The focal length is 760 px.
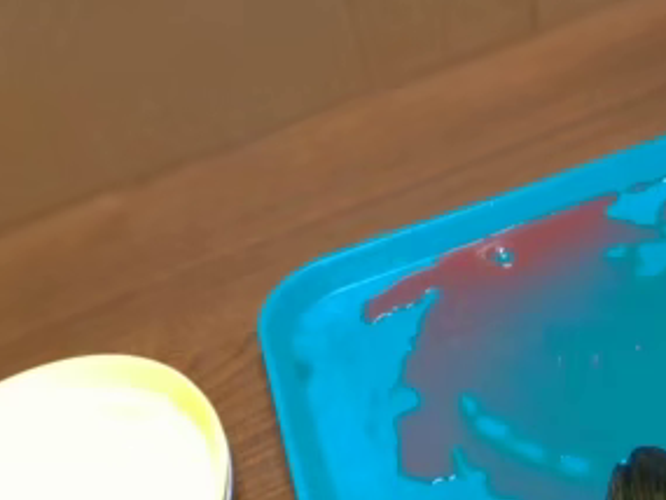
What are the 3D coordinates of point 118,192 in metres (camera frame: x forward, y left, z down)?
(0.598, 0.174, -0.046)

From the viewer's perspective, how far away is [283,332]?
1.256 ft

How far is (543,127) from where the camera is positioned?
501 millimetres

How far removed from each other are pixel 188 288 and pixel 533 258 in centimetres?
19.8

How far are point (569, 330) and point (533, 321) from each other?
0.65 inches

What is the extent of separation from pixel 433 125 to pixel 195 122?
193 mm

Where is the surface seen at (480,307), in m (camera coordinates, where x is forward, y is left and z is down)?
(0.370, -0.068, 0.026)

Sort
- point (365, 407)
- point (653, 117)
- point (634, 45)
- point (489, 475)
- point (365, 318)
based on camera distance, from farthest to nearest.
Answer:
point (634, 45), point (653, 117), point (365, 318), point (365, 407), point (489, 475)

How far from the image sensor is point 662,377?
308 millimetres

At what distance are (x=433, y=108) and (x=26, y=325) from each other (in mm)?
325

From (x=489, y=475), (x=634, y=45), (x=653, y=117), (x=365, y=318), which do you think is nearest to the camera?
(x=489, y=475)

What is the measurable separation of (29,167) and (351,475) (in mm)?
408

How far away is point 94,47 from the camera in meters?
0.56

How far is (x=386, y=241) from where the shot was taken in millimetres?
411

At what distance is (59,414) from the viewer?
0.36m

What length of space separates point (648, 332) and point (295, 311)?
163mm

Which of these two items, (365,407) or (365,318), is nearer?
(365,407)

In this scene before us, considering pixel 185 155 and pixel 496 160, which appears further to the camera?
pixel 185 155

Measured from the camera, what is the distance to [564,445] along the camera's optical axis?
29.3cm

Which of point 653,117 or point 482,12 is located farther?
point 482,12

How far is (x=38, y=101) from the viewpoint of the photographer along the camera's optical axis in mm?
566

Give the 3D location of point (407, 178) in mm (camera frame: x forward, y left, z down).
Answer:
(494, -46, -46)

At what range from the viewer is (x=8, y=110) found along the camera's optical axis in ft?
1.85
